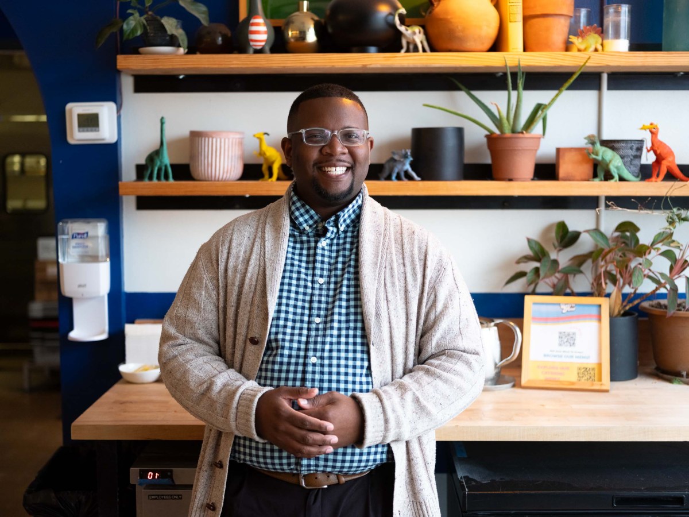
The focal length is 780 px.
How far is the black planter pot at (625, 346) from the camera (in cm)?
249.4
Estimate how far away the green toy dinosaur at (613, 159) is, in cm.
250.8
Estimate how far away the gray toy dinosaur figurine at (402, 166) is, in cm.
254.9
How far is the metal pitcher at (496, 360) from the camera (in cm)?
242.2
